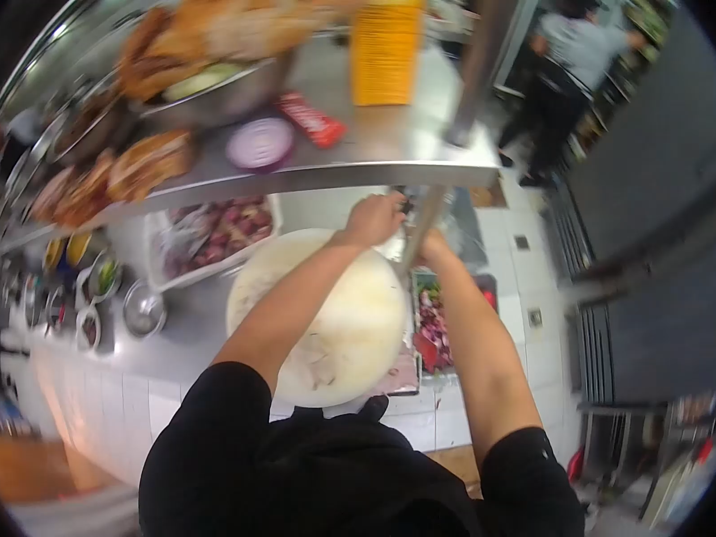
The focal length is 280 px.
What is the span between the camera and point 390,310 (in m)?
0.52

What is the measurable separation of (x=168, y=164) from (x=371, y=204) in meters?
0.34

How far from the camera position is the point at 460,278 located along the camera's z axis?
0.41 metres

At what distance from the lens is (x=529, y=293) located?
1.51 m

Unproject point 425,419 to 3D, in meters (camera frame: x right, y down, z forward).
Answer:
(0.348, 0.763, 1.217)

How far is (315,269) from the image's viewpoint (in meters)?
0.40

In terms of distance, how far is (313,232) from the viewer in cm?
58.0

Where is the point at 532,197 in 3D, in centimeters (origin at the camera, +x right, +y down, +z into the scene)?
(126.5, -50.4, 165.8)

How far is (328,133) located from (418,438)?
1487mm

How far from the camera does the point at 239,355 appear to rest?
31.0cm

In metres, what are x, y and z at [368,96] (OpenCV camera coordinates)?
(0.011, -0.150, 0.208)

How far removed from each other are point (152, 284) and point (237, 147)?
574 millimetres

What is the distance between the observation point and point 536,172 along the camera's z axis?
1.58m

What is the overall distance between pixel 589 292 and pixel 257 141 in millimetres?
1717

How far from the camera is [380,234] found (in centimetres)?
45.5

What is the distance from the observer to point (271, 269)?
1.756 feet
